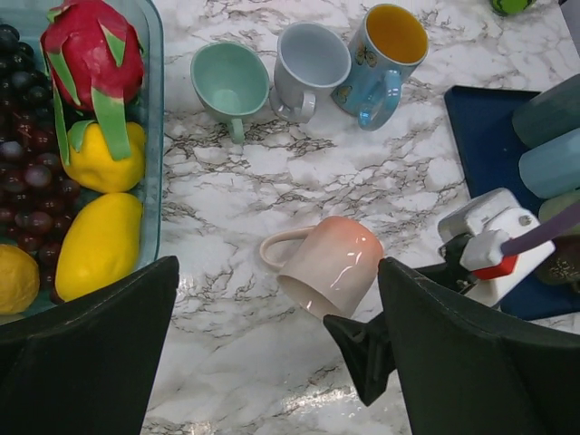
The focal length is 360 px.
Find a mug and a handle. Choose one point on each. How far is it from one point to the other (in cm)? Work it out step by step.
Mug: pixel (329, 275), depth ≈ 33.4 cm
Handle: pixel (385, 92), depth ≈ 40.4 cm
Difference across the image ≈ 21.1 cm
Depth difference = 40.4 − 33.4 = 7.0 cm
Distance = √(difference across the image² + depth difference²) = √(21.1² + 7.0²) = 22.2 cm
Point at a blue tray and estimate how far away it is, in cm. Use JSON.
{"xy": [490, 149], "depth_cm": 55.3}
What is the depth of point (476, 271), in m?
0.174
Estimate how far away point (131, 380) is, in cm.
10.8
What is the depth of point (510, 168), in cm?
55.4
